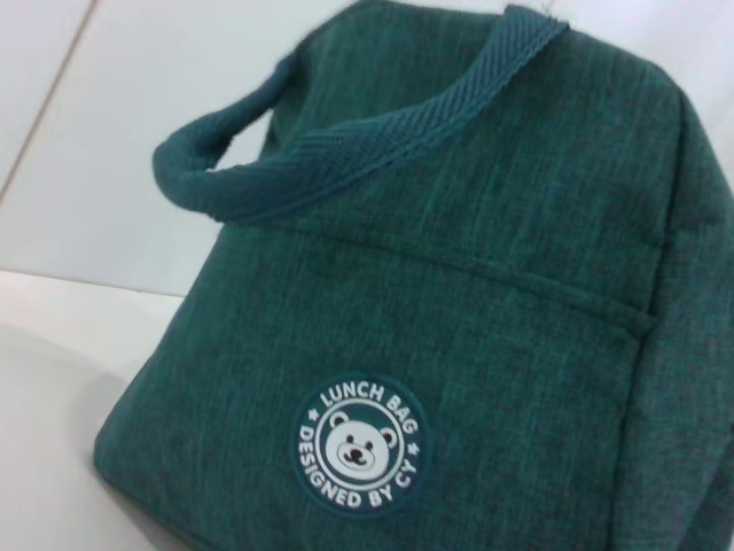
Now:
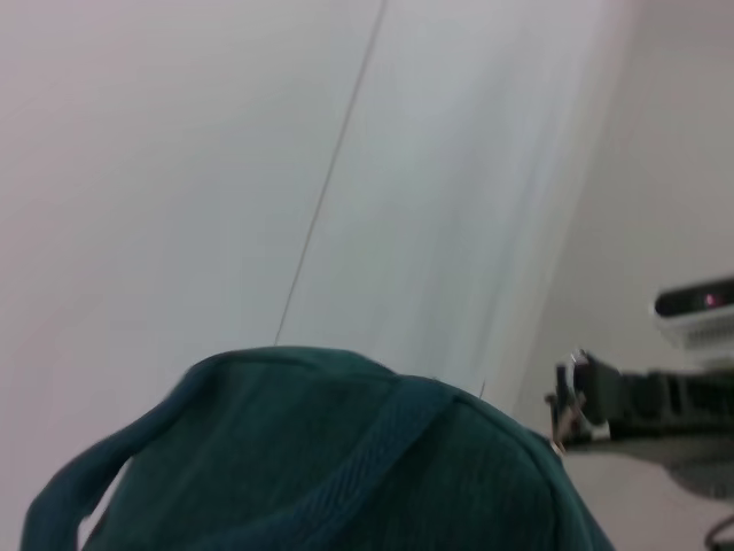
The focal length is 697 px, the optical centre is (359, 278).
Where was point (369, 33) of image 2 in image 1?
out of view
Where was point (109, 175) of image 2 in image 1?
out of view
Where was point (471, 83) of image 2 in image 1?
out of view
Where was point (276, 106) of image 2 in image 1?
out of view
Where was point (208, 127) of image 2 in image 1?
out of view
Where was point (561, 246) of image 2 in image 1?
out of view
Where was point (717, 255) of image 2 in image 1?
out of view
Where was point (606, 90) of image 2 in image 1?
out of view
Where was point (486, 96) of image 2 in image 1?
out of view
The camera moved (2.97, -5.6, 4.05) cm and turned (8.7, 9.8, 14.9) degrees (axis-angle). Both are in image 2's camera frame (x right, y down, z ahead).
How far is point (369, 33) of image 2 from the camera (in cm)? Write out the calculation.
Same point in image 1: out of view, so can't triangulate
Depth ≈ 60.5 cm
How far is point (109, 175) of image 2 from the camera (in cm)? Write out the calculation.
Same point in image 1: out of view, so can't triangulate
Depth ≈ 41.0 cm
